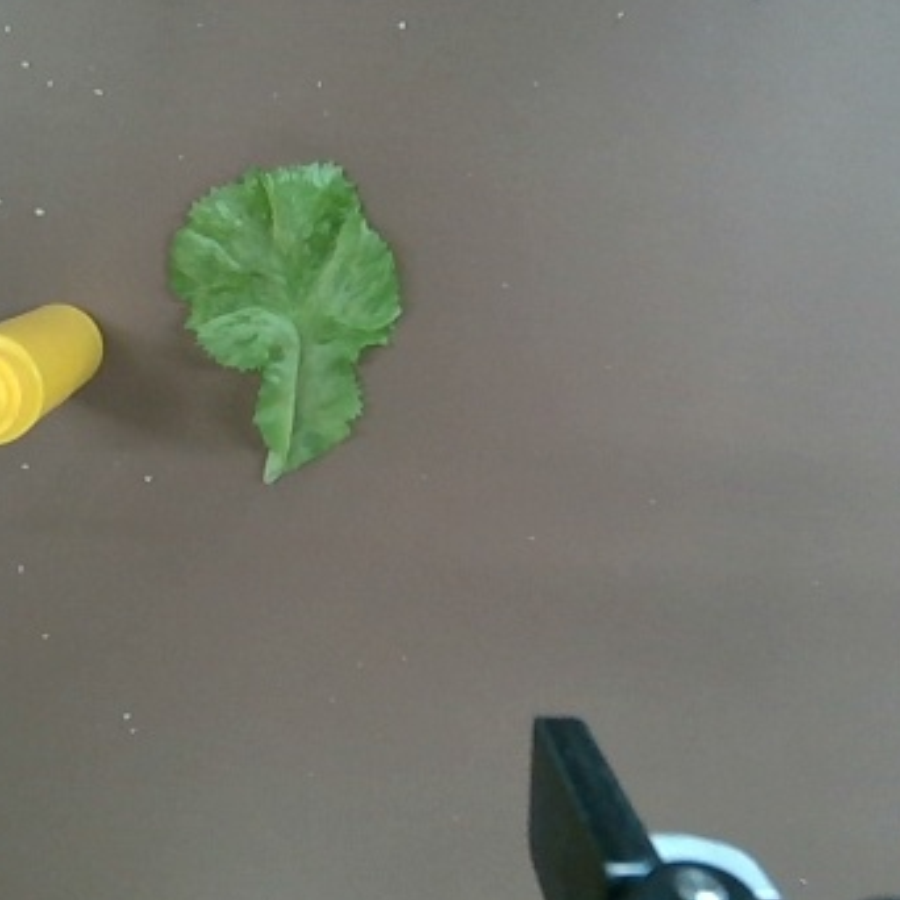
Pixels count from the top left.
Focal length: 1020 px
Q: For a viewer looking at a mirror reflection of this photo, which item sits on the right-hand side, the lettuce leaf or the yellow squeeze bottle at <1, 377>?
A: The yellow squeeze bottle.
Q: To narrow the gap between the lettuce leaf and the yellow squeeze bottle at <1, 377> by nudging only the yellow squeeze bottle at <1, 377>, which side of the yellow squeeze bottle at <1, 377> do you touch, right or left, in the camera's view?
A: Left.
